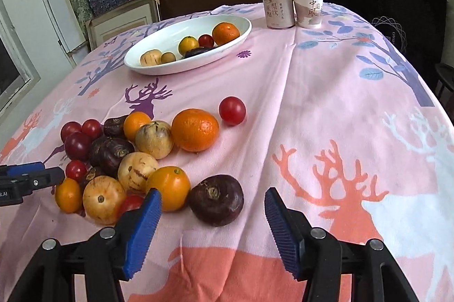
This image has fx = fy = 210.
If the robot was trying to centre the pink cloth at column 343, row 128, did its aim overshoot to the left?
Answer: yes
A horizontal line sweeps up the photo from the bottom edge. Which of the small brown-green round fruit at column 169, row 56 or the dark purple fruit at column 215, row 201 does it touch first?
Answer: the dark purple fruit
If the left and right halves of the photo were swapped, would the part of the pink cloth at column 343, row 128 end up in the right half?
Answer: no
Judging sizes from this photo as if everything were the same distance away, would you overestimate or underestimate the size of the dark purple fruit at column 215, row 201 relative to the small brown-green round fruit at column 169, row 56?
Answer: overestimate
